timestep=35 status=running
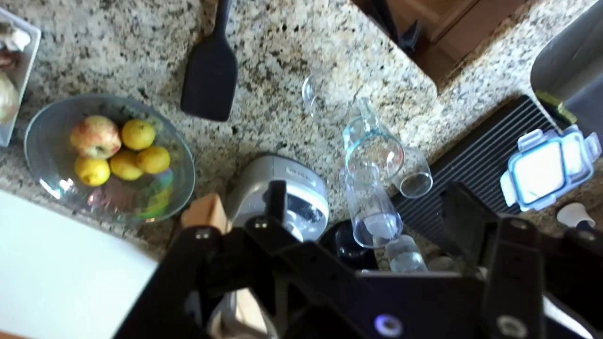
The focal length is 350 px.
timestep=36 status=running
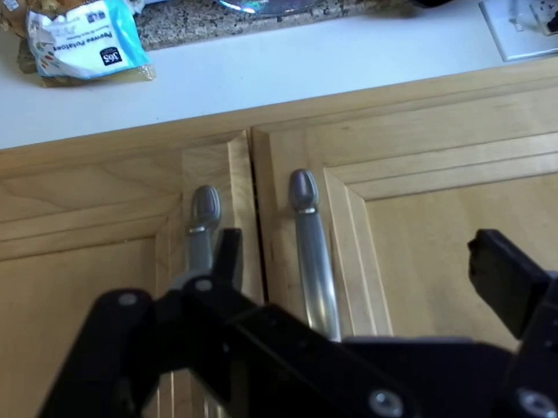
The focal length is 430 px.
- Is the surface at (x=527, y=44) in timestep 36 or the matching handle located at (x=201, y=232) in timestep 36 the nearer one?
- The matching handle located at (x=201, y=232) in timestep 36
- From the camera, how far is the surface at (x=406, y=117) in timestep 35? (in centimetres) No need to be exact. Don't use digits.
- Seventy-four centimetres
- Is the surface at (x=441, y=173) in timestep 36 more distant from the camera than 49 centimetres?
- No
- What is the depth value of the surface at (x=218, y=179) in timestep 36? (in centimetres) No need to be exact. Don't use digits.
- Twenty-four centimetres
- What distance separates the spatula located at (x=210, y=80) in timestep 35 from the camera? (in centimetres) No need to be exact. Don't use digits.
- Sixty-five centimetres
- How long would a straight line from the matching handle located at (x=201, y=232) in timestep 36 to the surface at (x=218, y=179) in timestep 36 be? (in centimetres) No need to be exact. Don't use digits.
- Four centimetres
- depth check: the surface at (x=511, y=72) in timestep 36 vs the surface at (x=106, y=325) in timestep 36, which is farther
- The surface at (x=511, y=72) in timestep 36
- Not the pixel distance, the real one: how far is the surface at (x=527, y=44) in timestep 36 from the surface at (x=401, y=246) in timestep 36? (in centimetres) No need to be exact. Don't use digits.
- Fifty-eight centimetres
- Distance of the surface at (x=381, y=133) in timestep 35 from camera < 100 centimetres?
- Yes
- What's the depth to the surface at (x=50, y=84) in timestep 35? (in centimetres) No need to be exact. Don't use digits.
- Sixty-five centimetres
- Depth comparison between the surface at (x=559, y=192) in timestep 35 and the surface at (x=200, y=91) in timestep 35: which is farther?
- The surface at (x=559, y=192) in timestep 35
